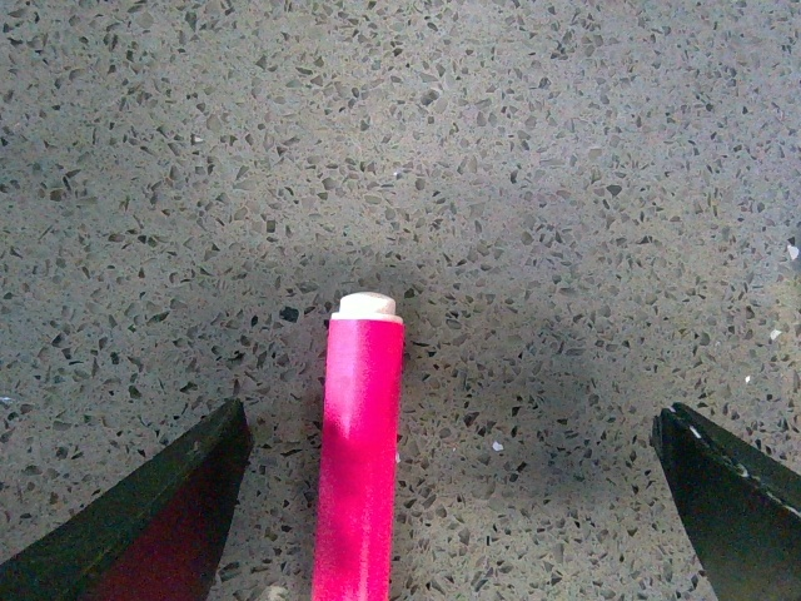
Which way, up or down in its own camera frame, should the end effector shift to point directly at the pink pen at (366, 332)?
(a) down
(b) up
(b) up
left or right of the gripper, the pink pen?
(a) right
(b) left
(b) left
